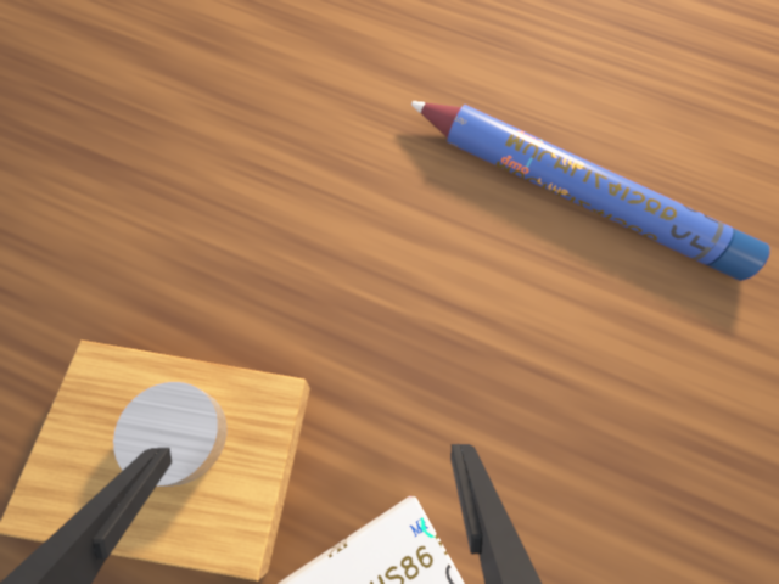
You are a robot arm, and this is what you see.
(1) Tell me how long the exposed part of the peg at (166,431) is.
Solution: 10 millimetres
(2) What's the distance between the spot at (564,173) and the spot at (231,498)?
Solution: 161 millimetres
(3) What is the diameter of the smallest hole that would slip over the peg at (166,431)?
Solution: 27 millimetres
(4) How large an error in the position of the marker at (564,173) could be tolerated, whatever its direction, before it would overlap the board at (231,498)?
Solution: 114 millimetres
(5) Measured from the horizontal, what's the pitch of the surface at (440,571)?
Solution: 0 degrees
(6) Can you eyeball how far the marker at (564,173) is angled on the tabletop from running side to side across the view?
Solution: 29 degrees
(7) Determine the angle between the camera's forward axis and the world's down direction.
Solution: 23 degrees
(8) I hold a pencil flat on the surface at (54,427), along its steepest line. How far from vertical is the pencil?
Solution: 90 degrees
